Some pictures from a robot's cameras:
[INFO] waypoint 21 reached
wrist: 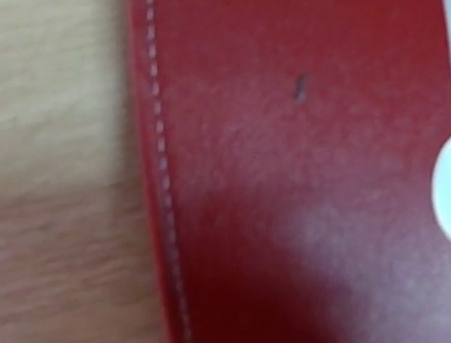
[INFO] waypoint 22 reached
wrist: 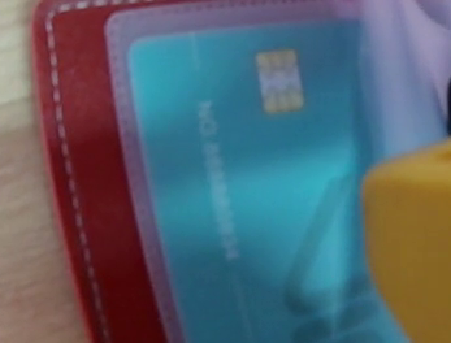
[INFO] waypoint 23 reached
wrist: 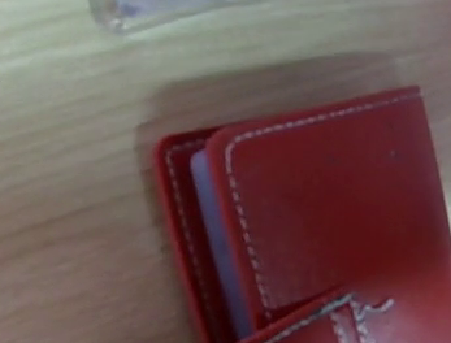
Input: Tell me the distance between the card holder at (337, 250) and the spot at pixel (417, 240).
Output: around 2.7 centimeters
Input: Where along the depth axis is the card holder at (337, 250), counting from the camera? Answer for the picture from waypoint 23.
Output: around 12.7 centimeters
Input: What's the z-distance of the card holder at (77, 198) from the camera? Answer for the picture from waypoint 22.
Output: around 8.9 centimeters
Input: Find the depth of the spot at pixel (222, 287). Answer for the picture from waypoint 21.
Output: around 9.2 centimeters
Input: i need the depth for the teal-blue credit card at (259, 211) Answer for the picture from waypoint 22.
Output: around 9.9 centimeters
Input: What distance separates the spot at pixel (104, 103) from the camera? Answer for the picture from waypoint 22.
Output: around 9.0 centimeters
